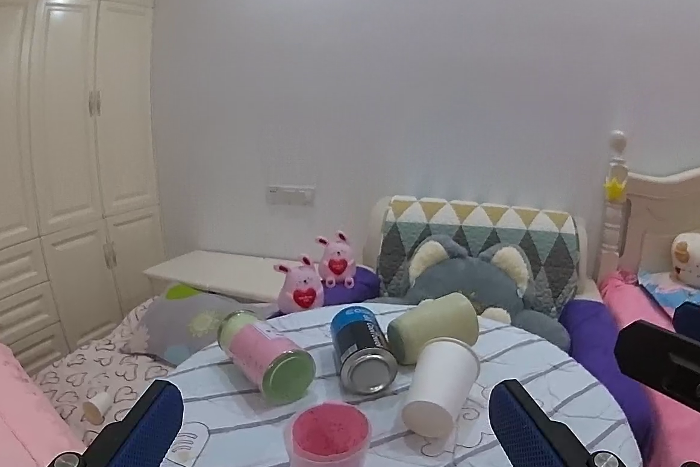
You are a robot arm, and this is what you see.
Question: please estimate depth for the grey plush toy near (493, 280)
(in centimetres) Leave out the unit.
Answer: 98.8

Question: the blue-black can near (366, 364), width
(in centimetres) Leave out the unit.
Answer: 6.2

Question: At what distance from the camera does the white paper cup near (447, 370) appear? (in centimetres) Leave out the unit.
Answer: 35.2

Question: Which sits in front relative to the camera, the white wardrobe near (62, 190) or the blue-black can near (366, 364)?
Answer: blue-black can

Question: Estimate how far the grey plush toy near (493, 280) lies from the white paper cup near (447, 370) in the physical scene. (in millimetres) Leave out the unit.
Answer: 726

